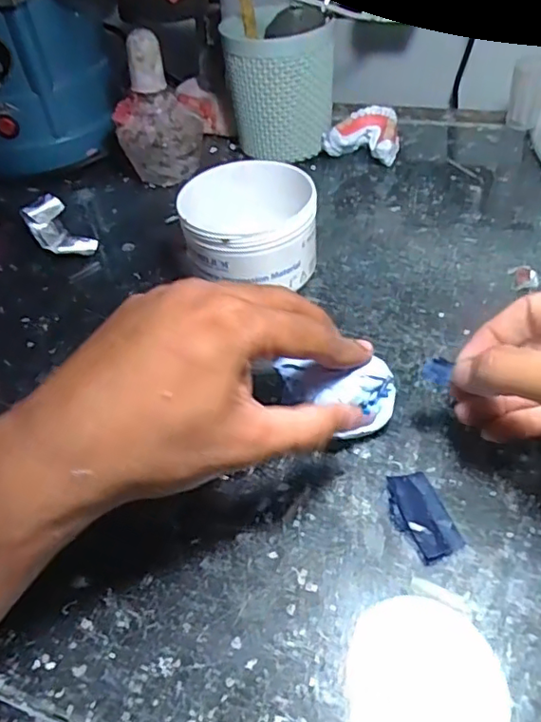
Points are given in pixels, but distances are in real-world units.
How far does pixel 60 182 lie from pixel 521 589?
49.7 centimetres

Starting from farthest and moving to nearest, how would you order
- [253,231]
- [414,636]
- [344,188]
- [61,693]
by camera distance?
[414,636] → [344,188] → [253,231] → [61,693]

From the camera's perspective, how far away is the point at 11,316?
40.8 cm

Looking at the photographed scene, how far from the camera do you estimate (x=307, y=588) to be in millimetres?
260

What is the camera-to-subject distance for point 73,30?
50.7cm

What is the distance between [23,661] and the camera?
0.247 metres

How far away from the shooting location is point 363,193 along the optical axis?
48.9 centimetres

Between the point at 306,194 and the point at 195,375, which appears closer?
the point at 195,375

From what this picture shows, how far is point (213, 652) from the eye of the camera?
0.244m

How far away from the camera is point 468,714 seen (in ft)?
1.692

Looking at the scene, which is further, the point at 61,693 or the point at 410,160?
the point at 410,160

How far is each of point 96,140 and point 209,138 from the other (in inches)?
4.41

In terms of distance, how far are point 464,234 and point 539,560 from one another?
0.844 ft

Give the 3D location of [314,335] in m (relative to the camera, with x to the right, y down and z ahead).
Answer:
(0.019, -0.011, 0.247)

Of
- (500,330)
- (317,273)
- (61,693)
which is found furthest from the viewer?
(317,273)

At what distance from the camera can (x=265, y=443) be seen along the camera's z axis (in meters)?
0.231

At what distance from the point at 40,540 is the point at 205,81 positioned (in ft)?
1.636

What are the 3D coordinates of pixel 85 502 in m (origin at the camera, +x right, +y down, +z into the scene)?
(-0.067, 0.051, 0.209)

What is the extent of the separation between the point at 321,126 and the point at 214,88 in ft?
0.428

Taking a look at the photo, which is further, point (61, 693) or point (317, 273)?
point (317, 273)

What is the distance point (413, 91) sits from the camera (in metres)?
0.605

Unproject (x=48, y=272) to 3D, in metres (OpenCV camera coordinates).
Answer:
(-0.172, -0.069, 0.448)

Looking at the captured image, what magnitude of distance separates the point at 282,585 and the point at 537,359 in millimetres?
148
